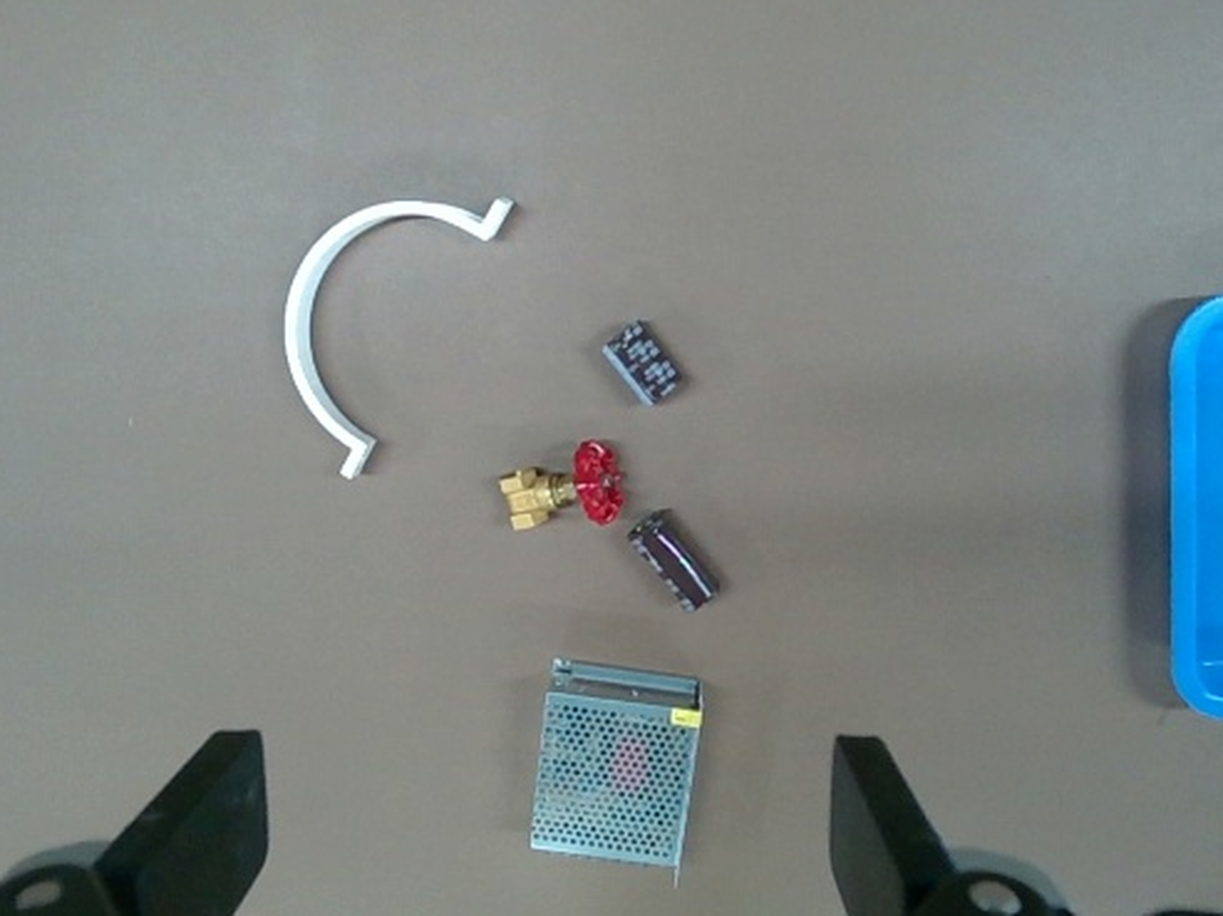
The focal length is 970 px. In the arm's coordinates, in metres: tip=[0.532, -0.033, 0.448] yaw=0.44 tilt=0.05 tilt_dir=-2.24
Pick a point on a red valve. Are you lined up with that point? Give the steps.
Red valve: at (596, 477)
Going straight down, the gripper lands at: (626, 442)
Error right in the picture ~ -0.017 m
Error up in the picture ~ -0.015 m
Picture right, in the arm's axes = (cos(yaw), sin(yaw)) = (cos(0.44), sin(0.44)) = (0.905, 0.426)
Picture up, in the arm's axes = (-sin(yaw), cos(yaw)) = (-0.426, 0.905)
Move = error right * picture right + error up * picture up = -0.017 * (0.905, 0.426) + (-0.015) * (-0.426, 0.905) = (-0.009, -0.021) m
Target = tip + move = (0.532, -0.033) + (-0.009, -0.021) = (0.523, -0.054) m
Length of the move = sqrt((-0.009)**2 + (-0.021)**2) = 0.023 m
Lined up (within 0.02 m)? 0.023 >= 0.02, so no
